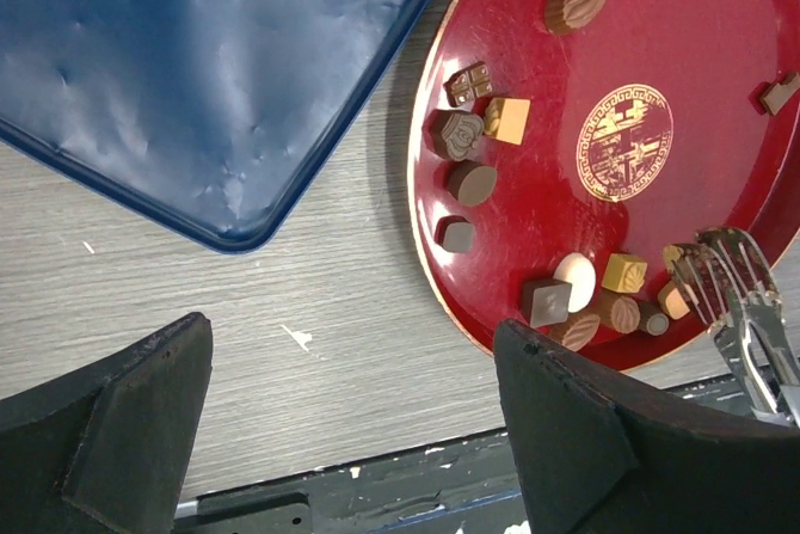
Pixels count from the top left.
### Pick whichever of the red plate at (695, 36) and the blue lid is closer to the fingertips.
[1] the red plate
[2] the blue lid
2

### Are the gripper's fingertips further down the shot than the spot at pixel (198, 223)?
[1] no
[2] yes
2

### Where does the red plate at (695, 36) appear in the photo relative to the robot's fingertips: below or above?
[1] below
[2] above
2

